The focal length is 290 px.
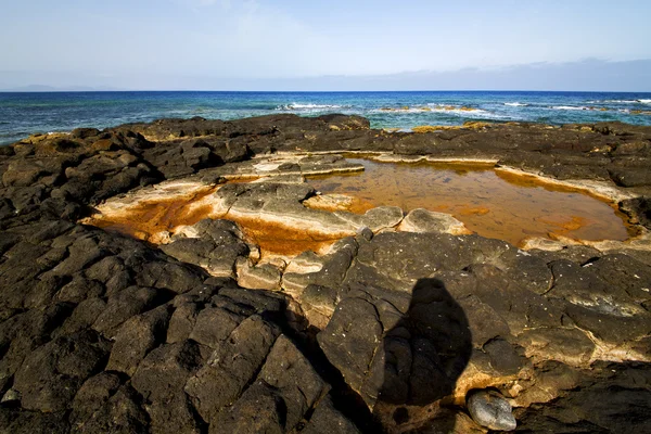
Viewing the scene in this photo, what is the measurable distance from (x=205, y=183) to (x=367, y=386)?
13.4 meters

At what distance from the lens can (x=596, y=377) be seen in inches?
191

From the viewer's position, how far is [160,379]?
4.29 meters

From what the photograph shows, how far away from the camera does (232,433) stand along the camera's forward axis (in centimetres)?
365

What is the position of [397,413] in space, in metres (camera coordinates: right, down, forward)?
(1.09, 2.98, 4.43)

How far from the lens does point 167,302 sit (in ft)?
19.9

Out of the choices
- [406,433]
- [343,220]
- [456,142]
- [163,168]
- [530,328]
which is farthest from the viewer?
[456,142]

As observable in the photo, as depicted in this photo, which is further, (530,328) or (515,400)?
(530,328)

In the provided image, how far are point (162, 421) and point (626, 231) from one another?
47.4 feet

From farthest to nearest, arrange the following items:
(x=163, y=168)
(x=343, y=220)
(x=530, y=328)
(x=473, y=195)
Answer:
1. (x=163, y=168)
2. (x=473, y=195)
3. (x=343, y=220)
4. (x=530, y=328)

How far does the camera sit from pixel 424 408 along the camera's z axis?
4.53 m

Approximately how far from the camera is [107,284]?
20.7 feet

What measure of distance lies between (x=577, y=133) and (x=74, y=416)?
2889 centimetres

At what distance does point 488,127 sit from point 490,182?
16282 millimetres

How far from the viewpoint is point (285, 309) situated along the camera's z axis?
641cm

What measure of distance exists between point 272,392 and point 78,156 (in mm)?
16704

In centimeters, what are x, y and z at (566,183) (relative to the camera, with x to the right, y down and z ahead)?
(1233, -169, 1495)

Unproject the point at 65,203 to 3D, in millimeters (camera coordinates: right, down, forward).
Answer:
(-10321, -539, 11625)

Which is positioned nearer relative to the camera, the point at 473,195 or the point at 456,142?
the point at 473,195

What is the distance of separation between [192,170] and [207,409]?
15.5 metres

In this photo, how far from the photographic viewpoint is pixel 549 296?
248 inches

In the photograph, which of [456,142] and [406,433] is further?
[456,142]

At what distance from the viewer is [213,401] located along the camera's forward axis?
408 centimetres
